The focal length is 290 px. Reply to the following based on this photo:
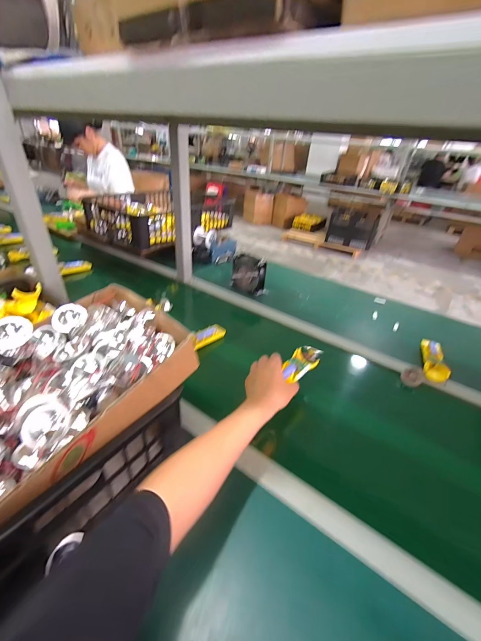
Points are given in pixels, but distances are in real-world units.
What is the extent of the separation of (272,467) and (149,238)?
2.920 feet

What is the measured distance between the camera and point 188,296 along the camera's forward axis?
3.542 feet

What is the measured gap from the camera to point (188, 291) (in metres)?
1.064

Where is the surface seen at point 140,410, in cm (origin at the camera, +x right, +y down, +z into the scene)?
(-13.4, 12.1, 38.4)

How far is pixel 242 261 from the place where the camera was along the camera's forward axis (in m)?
0.983

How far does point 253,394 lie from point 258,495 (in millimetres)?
153

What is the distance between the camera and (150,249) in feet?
3.594

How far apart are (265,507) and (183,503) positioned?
7.92 inches

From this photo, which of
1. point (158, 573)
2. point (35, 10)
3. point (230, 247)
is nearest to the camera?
point (158, 573)

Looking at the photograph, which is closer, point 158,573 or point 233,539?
point 158,573

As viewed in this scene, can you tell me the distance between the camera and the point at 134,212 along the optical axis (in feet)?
4.234

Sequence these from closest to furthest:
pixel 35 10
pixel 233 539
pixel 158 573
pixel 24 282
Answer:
pixel 158 573, pixel 233 539, pixel 35 10, pixel 24 282

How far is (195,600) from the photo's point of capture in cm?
34.4

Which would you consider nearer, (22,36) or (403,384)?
(22,36)

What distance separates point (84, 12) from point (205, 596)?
2.652 feet

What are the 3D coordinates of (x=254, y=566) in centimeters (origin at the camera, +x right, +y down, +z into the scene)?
(1.8, 32.2, 37.5)

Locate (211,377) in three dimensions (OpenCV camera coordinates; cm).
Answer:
(-10.8, 21.2, 106.4)

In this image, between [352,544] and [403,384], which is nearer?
[352,544]

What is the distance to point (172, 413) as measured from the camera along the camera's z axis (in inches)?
18.13

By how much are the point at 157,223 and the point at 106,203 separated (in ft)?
1.006

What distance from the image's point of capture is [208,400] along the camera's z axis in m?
1.052

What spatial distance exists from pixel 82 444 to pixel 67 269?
899 millimetres

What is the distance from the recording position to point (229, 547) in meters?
0.389
